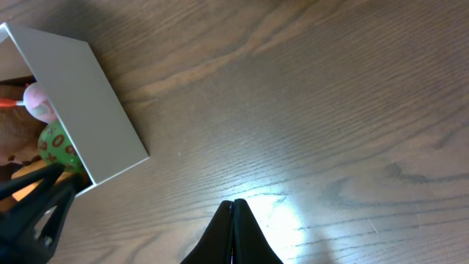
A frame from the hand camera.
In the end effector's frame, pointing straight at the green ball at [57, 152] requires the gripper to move down.
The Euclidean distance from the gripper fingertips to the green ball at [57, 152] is 0.258m.
